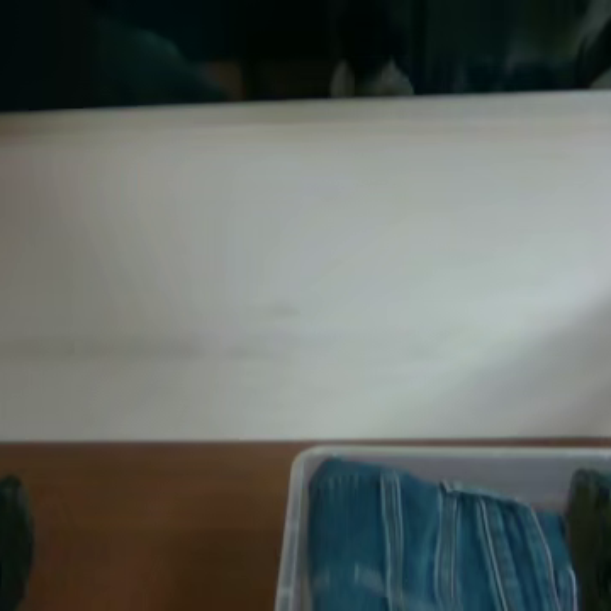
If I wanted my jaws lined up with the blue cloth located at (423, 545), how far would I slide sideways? About 7.9 cm right.
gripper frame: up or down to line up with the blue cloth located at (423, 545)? The gripper should go down.
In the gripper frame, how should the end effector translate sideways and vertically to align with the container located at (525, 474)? Move 17.2 cm right and 23.2 cm down.
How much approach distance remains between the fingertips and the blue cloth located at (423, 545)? Something like 18.5 cm.
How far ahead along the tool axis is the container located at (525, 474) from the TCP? 25.6 cm from the fingertips.
